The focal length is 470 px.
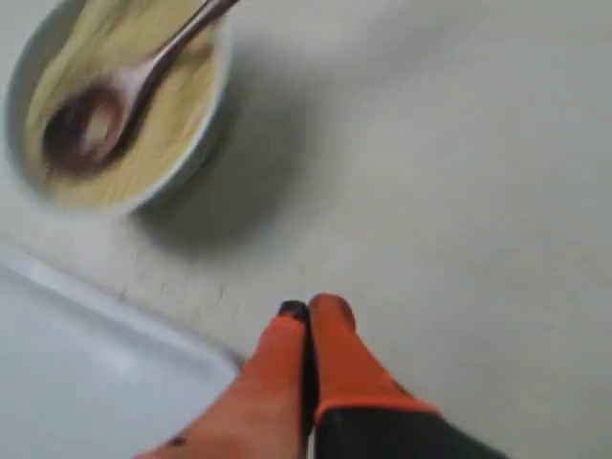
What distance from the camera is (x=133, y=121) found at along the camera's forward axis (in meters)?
0.246

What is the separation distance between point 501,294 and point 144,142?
191 millimetres

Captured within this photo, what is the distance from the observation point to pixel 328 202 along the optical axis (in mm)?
254

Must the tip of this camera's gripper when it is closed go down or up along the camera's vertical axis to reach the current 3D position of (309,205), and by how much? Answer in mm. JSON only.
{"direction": "up", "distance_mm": 37}

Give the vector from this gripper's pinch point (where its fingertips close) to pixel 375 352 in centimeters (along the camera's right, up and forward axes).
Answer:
(3.3, -3.6, 11.2)

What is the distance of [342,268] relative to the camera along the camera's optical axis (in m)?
0.245

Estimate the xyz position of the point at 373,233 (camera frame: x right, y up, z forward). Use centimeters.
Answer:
(3.5, -1.2, 24.4)

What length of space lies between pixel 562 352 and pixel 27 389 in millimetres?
290

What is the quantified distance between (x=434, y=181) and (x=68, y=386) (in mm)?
235

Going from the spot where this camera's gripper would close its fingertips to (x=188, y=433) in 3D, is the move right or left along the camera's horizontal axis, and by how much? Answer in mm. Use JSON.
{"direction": "left", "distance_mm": 18}

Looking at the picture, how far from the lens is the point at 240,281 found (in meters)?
0.259

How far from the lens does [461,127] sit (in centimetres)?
24.2

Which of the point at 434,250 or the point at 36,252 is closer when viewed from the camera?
the point at 434,250

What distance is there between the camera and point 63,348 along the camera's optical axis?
0.280m

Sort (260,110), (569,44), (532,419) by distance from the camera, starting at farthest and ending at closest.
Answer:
(260,110) > (569,44) > (532,419)

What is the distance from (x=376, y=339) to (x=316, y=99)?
0.440 ft

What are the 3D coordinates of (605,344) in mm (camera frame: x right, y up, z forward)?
(131, -58, 206)

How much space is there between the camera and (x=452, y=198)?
236mm

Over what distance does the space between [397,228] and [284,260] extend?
0.063 metres

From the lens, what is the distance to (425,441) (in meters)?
0.062

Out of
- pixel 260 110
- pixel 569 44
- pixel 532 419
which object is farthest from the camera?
pixel 260 110

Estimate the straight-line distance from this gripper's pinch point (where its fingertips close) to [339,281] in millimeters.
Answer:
125

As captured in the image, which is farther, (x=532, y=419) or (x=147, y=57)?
(x=147, y=57)

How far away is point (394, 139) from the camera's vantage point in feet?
0.821

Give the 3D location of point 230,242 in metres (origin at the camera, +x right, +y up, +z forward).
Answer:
(-0.042, -0.018, 0.265)

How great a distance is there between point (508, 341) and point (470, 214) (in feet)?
0.200
